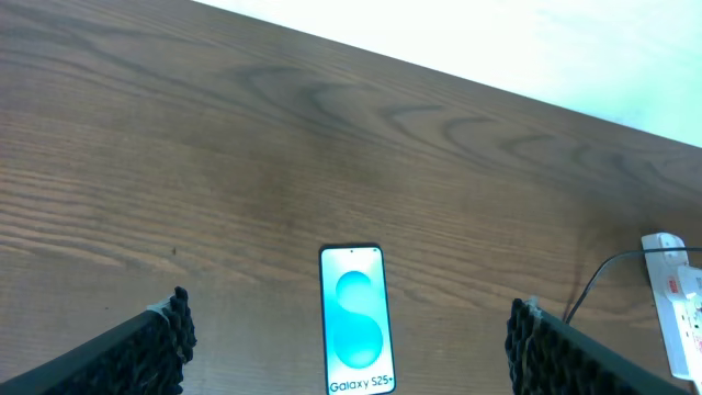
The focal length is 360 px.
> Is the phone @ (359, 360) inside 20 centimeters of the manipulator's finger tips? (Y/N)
N
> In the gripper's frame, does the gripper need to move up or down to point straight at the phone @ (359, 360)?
down
